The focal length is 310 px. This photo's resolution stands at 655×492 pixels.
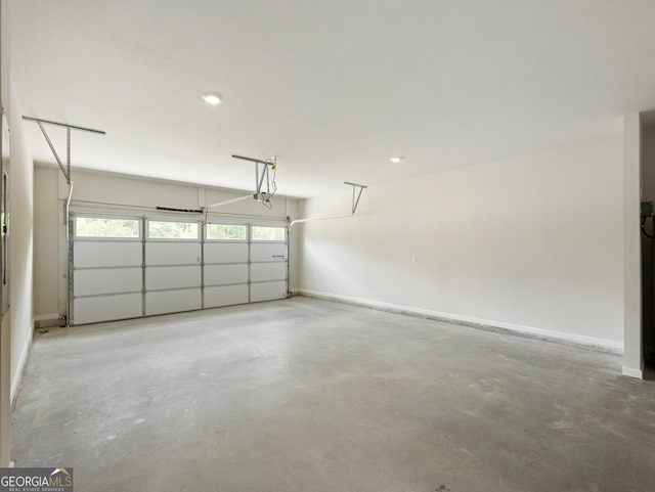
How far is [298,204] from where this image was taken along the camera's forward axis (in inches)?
349

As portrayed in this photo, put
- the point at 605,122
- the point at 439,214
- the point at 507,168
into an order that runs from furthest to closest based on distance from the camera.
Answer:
the point at 439,214, the point at 507,168, the point at 605,122

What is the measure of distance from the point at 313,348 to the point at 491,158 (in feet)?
12.7

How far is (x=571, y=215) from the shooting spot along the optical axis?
4191mm

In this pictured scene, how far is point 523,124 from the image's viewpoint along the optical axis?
3.46 m

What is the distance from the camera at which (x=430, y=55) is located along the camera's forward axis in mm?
2236

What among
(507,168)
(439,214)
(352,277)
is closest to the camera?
(507,168)

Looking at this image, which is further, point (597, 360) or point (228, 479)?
point (597, 360)

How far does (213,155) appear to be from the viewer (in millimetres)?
4641

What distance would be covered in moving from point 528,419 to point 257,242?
6.60 m

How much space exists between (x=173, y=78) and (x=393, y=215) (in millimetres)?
4810

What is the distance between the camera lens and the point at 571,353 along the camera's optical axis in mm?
3895

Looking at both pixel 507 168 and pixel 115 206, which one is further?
pixel 115 206

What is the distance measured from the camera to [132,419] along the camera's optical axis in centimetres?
244

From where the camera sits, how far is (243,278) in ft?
25.0

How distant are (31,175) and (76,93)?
9.42 ft

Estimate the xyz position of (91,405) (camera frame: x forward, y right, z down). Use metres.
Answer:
(2.66, -2.01, 1.36)

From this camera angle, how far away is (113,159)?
15.8 ft

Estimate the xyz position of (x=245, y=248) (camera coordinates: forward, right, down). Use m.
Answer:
(7.68, -2.03, 0.05)

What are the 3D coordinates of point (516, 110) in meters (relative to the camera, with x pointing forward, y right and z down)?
(3.13, 1.90, -1.36)

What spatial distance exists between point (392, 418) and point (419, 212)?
4290mm

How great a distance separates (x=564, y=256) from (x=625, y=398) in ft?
6.70

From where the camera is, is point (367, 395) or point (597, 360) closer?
point (367, 395)
